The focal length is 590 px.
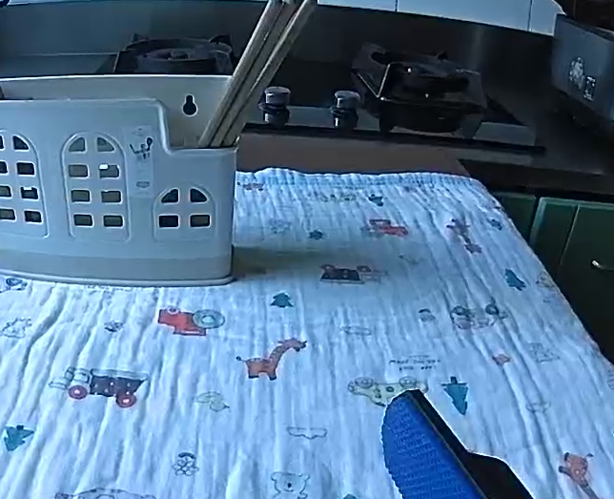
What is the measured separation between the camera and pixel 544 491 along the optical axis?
29.6 cm

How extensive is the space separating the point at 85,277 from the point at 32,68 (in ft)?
2.648

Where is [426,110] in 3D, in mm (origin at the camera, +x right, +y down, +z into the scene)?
(212, -231, 973)

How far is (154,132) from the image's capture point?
37.0 cm

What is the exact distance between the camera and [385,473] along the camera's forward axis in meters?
0.302

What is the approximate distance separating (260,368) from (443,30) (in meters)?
1.061

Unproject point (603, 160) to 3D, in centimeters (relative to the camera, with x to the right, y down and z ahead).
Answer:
(50.6, -13.8, 88.5)

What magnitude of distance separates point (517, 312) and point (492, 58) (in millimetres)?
951

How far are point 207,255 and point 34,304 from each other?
13.2 centimetres

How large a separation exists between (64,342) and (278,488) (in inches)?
6.74

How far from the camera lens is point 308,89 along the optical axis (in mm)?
1006

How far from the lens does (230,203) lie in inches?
16.37

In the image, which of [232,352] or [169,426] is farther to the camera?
[232,352]

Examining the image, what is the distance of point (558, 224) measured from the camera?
0.829 metres

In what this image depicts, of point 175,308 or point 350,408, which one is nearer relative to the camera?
point 350,408

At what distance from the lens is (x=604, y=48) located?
0.893 meters

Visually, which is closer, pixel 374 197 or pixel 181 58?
pixel 374 197

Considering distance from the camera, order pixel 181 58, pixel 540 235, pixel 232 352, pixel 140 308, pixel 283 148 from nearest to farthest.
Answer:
pixel 232 352 → pixel 140 308 → pixel 283 148 → pixel 540 235 → pixel 181 58

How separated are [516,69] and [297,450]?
1.186 m

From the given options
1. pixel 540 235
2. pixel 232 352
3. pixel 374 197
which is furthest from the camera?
pixel 540 235

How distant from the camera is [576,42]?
95.5 centimetres

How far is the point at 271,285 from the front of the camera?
0.444 meters

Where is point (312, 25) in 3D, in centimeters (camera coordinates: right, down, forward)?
(2.8, -46.3, 117.3)
